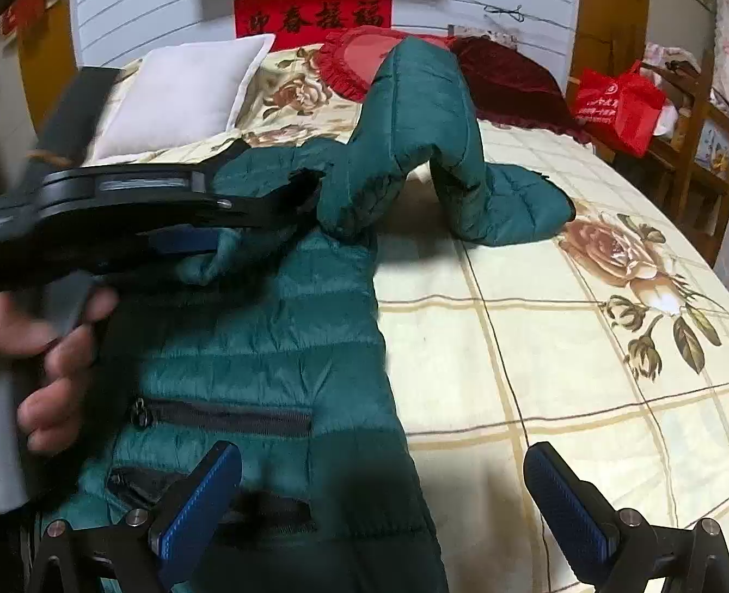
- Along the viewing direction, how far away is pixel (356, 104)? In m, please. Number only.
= 0.844
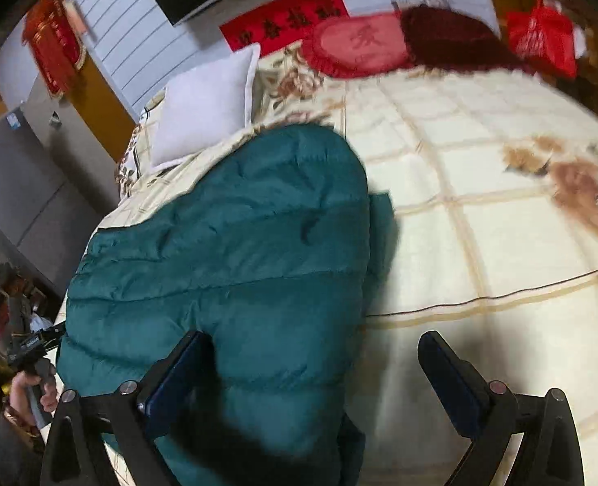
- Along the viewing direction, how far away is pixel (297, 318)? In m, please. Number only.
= 0.095
